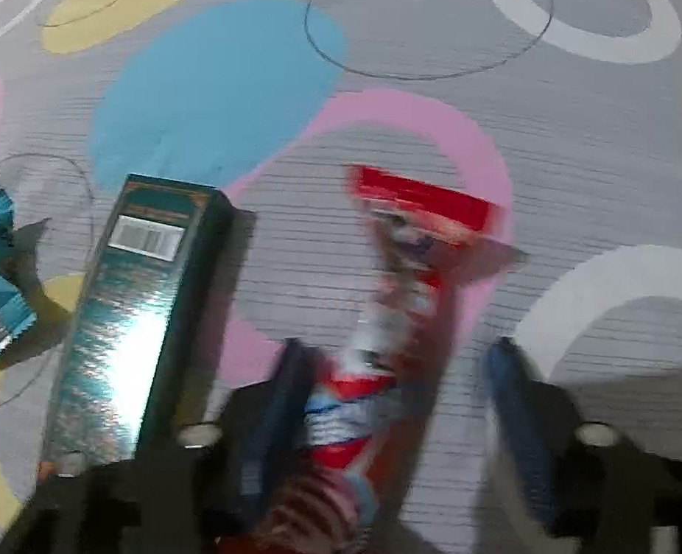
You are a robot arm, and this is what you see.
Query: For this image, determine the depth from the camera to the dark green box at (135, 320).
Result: From the lens, the dark green box at (135, 320) is about 118 mm away.
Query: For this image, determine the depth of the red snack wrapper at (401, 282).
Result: From the lens, the red snack wrapper at (401, 282) is about 107 mm away.
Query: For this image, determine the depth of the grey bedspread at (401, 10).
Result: From the lens, the grey bedspread at (401, 10) is about 168 mm away.
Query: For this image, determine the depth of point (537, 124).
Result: From the lens, point (537, 124) is about 142 mm away.
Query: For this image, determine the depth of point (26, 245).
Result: From the lens, point (26, 245) is about 149 mm away.
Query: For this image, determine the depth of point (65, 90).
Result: From the lens, point (65, 90) is about 176 mm away.
